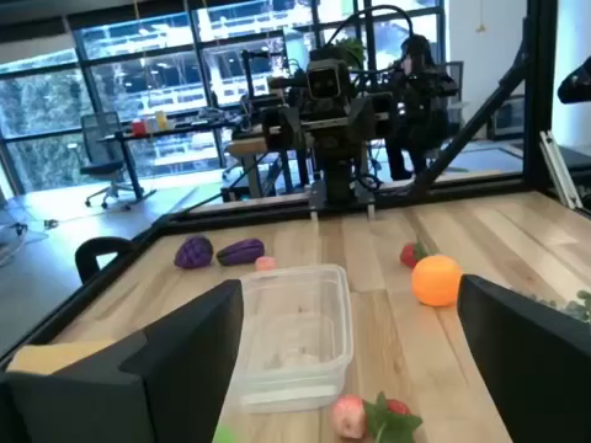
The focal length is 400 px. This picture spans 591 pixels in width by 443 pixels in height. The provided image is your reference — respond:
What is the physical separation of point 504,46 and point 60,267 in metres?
4.43

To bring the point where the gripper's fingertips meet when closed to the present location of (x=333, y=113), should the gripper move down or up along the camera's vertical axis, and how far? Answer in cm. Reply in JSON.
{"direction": "up", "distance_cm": 17.5}

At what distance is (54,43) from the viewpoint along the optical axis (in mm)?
4027

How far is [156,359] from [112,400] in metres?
0.01

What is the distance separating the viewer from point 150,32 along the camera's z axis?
3.92 metres

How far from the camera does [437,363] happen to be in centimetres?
34.1

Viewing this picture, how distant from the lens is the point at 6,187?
14.270 feet

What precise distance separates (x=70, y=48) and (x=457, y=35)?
379.4cm

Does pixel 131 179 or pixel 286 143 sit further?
pixel 131 179

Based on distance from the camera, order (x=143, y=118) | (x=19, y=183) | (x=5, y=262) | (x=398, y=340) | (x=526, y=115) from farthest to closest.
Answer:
(x=19, y=183)
(x=143, y=118)
(x=5, y=262)
(x=526, y=115)
(x=398, y=340)

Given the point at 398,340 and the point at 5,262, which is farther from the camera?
the point at 5,262

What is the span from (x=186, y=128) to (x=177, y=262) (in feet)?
11.08

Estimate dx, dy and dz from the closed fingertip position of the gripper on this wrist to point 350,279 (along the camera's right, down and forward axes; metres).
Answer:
(0.056, 0.055, 0.402)

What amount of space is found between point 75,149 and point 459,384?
4803 mm

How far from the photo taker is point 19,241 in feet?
12.57

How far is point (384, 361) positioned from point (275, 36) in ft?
12.92

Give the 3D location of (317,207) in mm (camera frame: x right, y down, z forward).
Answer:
(41, -27, 754)

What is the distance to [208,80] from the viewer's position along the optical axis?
4.00m

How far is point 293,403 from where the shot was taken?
31.6cm

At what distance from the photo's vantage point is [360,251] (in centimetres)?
58.9

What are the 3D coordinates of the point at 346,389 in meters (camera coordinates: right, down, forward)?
(0.043, 0.141, 0.332)

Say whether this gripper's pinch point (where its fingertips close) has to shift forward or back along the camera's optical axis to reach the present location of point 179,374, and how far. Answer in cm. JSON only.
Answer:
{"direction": "back", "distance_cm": 4.0}

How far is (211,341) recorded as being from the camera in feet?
0.27

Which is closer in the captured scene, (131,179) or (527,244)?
(527,244)

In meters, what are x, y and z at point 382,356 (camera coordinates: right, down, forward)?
(0.080, 0.124, 0.362)

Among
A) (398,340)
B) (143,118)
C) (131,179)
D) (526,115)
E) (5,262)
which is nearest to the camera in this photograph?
(398,340)

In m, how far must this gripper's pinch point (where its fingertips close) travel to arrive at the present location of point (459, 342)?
0.30
